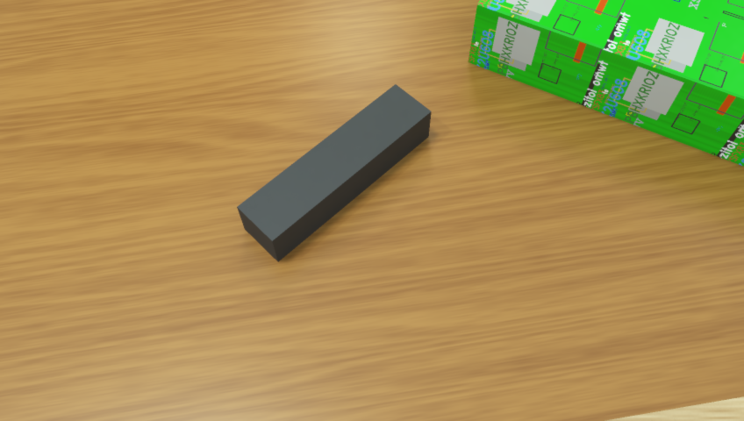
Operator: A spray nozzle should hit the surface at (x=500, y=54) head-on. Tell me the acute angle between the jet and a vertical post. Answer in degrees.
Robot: 90
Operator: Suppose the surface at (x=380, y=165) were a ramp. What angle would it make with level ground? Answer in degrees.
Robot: 90
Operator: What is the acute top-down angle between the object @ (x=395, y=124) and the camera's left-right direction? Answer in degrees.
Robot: 44
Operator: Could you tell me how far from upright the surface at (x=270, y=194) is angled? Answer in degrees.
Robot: 90
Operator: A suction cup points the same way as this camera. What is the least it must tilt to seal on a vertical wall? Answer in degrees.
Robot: 60
